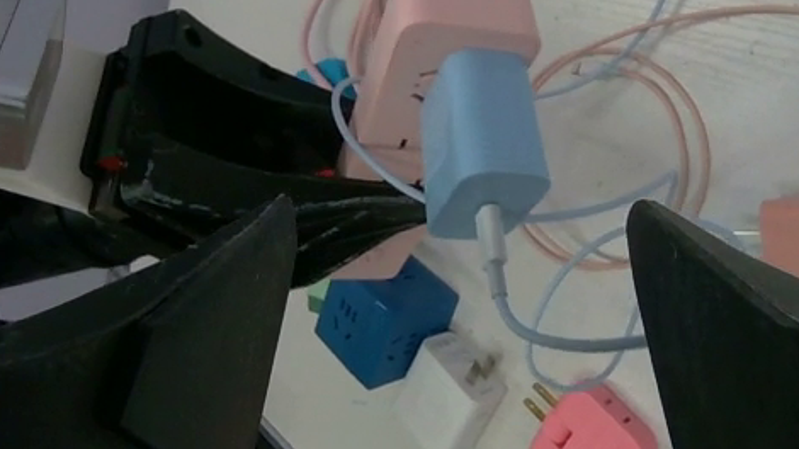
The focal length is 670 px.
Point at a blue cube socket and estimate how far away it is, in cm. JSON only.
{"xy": [373, 322], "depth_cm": 39.7}
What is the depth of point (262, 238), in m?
0.124
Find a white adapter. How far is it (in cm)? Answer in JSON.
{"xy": [451, 393], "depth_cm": 39.3}
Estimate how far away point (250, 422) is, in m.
0.117
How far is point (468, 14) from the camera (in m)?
0.189
